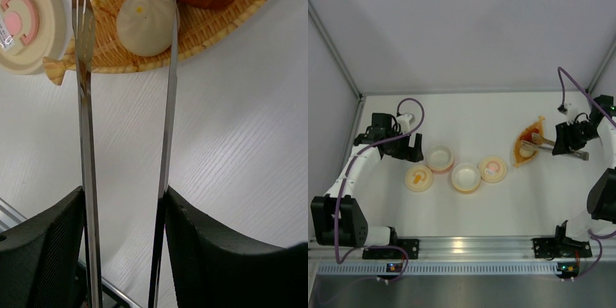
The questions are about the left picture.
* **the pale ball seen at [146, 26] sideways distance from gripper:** 1.8 cm right
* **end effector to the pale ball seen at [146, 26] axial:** 14.4 cm
